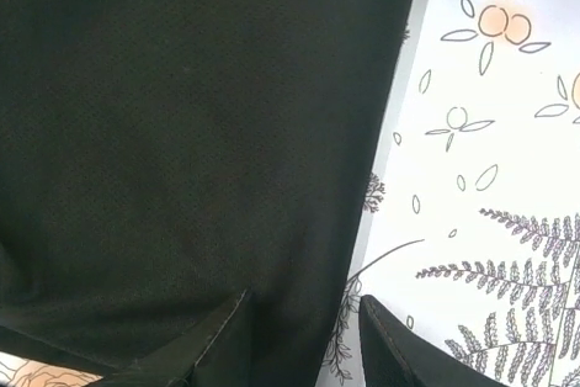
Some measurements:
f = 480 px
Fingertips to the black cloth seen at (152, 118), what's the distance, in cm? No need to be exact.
7
